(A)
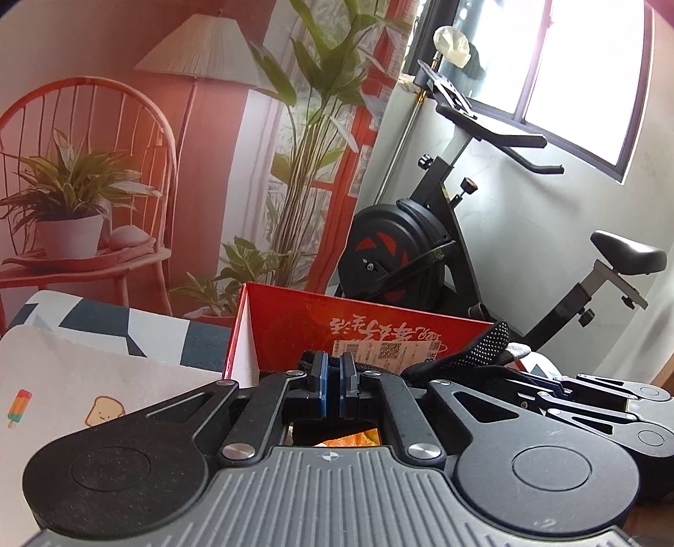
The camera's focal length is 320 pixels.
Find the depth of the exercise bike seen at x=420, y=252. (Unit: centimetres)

101.1

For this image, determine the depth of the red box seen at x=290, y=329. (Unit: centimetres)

32.4

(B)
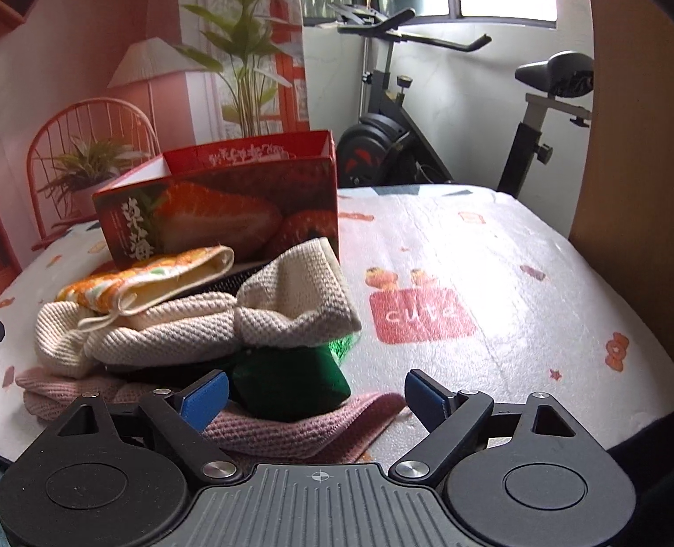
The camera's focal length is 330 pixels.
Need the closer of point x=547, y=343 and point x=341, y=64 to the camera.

point x=547, y=343

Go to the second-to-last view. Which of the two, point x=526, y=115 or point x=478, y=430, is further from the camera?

point x=526, y=115

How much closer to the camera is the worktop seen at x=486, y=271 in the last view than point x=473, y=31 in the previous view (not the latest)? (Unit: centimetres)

68.2

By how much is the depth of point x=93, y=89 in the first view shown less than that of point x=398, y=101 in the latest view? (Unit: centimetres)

69.3

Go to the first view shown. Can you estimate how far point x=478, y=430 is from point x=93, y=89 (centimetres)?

60.2

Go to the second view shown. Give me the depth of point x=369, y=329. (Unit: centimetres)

29.4

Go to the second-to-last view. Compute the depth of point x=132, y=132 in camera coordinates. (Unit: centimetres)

41.5

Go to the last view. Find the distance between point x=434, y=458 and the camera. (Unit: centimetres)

6.0

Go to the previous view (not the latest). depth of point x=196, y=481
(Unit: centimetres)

4.7

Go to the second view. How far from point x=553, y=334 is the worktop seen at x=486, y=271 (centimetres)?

12.1

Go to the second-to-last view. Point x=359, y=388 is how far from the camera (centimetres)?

10.4

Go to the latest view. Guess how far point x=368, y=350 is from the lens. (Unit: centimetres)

27.2

